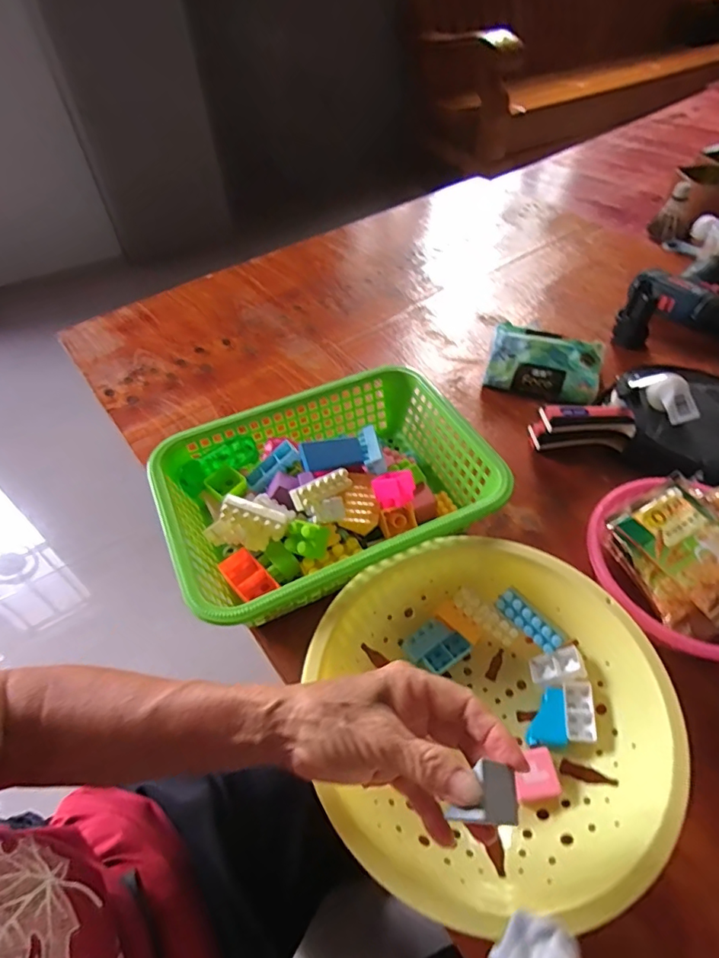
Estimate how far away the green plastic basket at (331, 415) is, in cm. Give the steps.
Edge pixels: (173, 572), (504, 461)
Actual span ≈ 34.4 cm
Span in pixels = √((504 - 173)² + (572 - 461)²) = 349 px
Focal length ≈ 510 px
Depth = focal length × actual span / span in pixels = 510 × 34.4 / 349 = 50.3 cm
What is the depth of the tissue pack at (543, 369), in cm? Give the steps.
Edge pixels: (489, 355), (600, 379)
Actual span ≈ 14.2 cm
Span in pixels = √((600 - 489)² + (379 - 355)²) = 114 px
Depth = focal length × actual span / span in pixels = 510 × 14.2 / 114 = 63.5 cm
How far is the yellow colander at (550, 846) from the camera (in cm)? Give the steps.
Edge pixels: (491, 537), (491, 942)
Actual span ≈ 30.1 cm
Span in pixels = 942 - 537 = 405 px
Depth = focal length × actual span / span in pixels = 510 × 30.1 / 405 = 37.9 cm
